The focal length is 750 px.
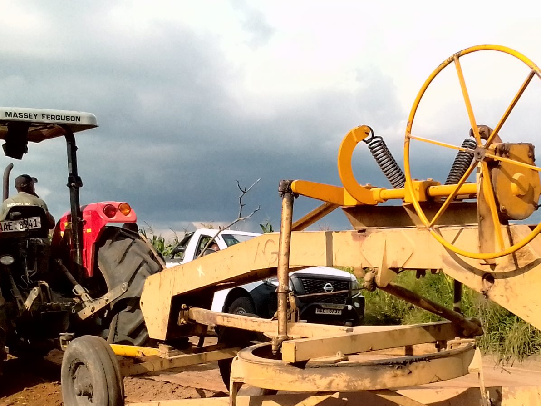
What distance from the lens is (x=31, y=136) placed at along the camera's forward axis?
784 cm

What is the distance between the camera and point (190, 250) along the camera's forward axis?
1013cm

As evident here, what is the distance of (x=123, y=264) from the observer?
6.38 meters

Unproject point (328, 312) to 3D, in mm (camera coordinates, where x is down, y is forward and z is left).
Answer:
(1379, 9412, -737)

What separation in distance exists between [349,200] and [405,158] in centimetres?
65

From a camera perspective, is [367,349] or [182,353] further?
[182,353]

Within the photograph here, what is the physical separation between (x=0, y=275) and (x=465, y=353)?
4263mm

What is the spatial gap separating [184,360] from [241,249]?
114cm

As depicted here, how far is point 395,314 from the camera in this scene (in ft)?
36.7

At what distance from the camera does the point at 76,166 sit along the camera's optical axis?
7146mm

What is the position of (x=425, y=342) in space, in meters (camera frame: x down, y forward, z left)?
(0.79, 4.15, -0.87)

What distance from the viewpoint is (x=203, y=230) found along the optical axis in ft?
33.9

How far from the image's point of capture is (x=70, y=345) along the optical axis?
5.39m

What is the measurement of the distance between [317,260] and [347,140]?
657mm

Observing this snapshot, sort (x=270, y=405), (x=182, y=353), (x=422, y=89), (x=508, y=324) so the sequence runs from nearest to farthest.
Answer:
(x=422, y=89)
(x=270, y=405)
(x=182, y=353)
(x=508, y=324)

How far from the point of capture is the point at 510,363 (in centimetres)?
853

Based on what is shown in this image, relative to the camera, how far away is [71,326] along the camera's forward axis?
702 centimetres

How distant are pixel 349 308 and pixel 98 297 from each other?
3.94m

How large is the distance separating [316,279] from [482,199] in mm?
6538

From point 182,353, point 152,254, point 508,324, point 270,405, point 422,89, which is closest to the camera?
point 422,89

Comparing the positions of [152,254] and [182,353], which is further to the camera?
[152,254]

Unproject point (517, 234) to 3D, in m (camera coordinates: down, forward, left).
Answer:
(0.14, 3.40, -1.14)

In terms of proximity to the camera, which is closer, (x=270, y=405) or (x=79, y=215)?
(x=270, y=405)
